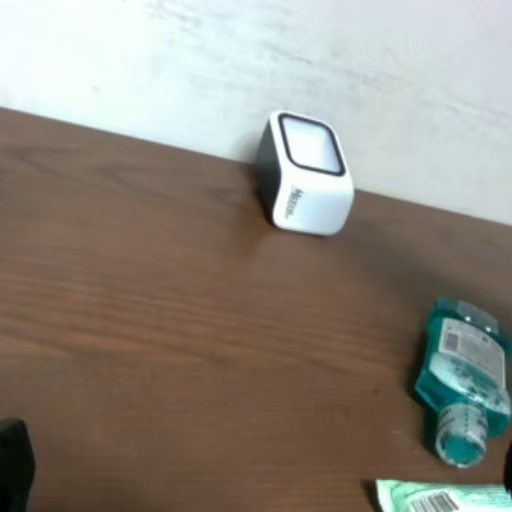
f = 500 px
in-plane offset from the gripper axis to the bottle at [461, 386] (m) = right: 0.14, then down: 0.15
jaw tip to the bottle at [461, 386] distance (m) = 0.29
